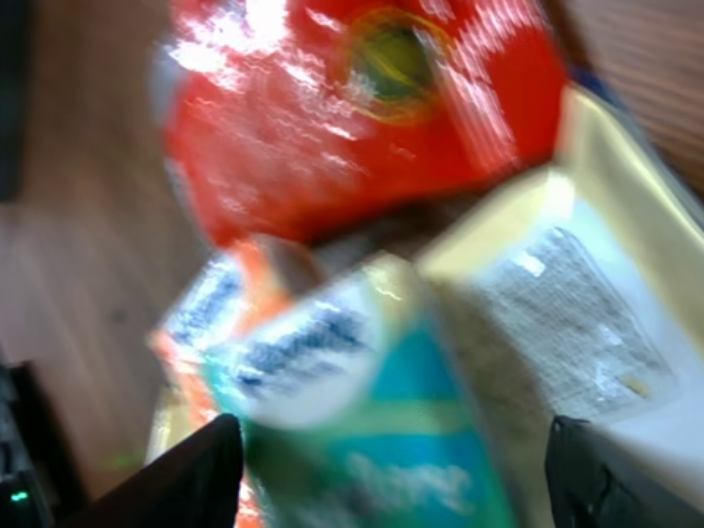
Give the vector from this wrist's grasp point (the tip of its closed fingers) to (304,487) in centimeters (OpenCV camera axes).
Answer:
(-1.8, 1.2, 0.6)

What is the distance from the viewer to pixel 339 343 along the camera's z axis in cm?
9.4

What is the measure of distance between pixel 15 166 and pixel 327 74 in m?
0.440

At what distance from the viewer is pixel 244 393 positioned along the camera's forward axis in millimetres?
105

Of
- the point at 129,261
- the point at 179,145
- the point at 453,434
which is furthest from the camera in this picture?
the point at 129,261

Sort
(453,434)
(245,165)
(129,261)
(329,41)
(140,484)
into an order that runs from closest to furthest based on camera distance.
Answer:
(140,484)
(453,434)
(329,41)
(245,165)
(129,261)

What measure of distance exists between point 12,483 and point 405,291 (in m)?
0.427

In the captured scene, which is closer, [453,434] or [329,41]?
[453,434]

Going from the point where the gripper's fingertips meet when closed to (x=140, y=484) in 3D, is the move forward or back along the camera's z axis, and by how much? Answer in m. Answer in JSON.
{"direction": "back", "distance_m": 0.027}

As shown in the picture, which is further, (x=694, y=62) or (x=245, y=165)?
(x=245, y=165)

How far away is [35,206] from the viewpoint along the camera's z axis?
425mm

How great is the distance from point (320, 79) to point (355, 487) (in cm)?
9.7

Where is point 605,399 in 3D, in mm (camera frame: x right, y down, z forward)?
(49, 26, 87)

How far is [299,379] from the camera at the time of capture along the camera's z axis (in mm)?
97

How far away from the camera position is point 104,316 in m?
0.334

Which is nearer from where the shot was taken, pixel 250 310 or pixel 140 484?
pixel 140 484

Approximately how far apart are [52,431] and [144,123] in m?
0.298

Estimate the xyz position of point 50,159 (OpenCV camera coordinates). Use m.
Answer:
(-0.234, -0.082, 0.391)

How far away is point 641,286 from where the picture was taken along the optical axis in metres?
0.081

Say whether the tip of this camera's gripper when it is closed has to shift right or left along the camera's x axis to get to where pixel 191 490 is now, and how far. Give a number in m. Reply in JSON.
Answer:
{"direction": "left", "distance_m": 0.033}

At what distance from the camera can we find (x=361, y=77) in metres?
0.119

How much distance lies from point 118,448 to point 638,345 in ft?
1.121

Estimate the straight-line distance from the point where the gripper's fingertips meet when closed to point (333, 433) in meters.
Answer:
0.012

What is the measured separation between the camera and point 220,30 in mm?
138

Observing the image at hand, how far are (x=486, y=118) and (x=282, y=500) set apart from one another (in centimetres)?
9.7

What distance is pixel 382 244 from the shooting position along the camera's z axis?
161 mm

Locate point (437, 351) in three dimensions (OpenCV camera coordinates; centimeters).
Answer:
(1.7, 1.7, 9.3)
